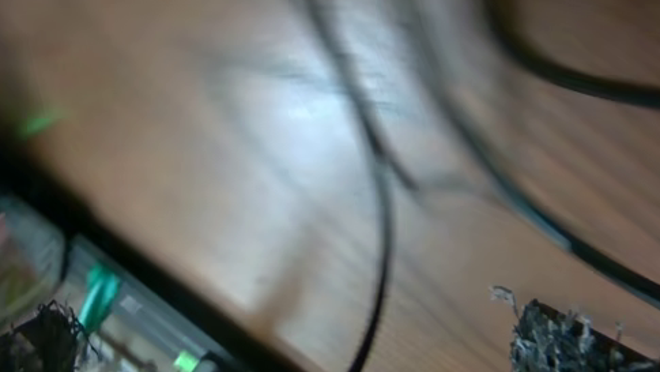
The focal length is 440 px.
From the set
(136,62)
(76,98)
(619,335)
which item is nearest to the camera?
(619,335)

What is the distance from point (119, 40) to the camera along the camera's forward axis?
222 millimetres

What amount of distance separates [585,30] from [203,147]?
0.582 ft

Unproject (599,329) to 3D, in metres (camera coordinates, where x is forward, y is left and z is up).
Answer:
(0.206, -0.118, -0.063)

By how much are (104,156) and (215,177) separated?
0.087 meters

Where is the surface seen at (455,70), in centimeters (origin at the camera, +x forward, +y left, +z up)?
(17.3, -4.7, 4.4)

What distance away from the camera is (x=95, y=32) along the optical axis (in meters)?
0.225

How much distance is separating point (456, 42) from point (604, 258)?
106mm

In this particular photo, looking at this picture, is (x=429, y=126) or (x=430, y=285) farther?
(x=430, y=285)

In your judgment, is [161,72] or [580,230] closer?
[580,230]

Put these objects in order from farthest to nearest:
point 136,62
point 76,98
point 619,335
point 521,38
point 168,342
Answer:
point 168,342, point 76,98, point 136,62, point 619,335, point 521,38

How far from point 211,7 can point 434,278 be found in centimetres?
16.7

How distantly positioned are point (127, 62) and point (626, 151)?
22.8 centimetres

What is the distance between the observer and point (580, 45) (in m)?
0.156

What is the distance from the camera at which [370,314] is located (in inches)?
9.96

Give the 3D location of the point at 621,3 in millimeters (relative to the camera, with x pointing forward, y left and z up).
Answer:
(147, -90, 57)

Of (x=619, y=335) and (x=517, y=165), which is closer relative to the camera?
(x=517, y=165)

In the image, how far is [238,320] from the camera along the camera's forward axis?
0.994 ft

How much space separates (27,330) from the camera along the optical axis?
0.244 ft

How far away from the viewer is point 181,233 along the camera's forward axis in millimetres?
280

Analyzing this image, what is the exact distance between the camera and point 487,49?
166mm

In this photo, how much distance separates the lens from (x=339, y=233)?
0.763 ft

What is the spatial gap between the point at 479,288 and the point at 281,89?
133mm
